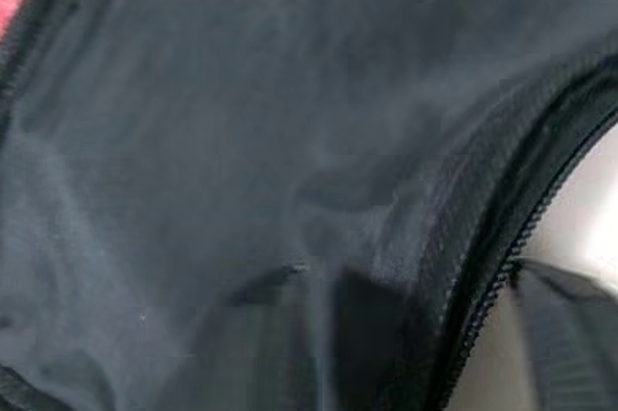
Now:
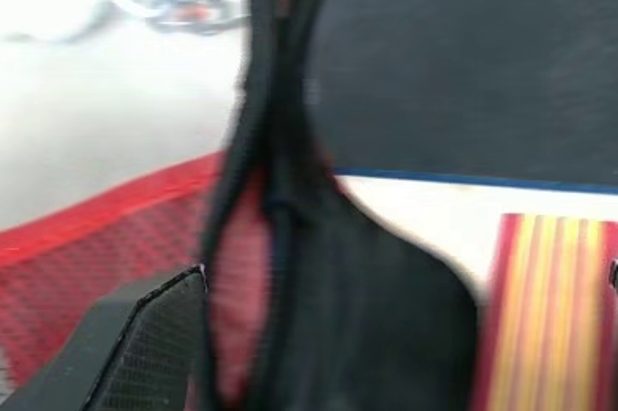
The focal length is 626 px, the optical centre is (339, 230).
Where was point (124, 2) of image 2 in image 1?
out of view
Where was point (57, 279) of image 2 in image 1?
out of view
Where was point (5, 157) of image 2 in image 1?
out of view
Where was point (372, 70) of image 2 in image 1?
out of view
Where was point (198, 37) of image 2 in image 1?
out of view
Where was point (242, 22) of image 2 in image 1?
out of view
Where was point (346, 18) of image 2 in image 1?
out of view
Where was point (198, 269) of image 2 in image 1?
on the gripper
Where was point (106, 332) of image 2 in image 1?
on the gripper
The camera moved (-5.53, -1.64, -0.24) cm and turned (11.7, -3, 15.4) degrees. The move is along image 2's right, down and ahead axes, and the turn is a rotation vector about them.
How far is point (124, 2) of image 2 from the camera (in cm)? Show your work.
In image 1: out of view, so can't triangulate
Depth ≈ 22.6 cm
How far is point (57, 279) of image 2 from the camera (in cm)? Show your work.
In image 1: out of view, so can't triangulate
Depth ≈ 16.6 cm
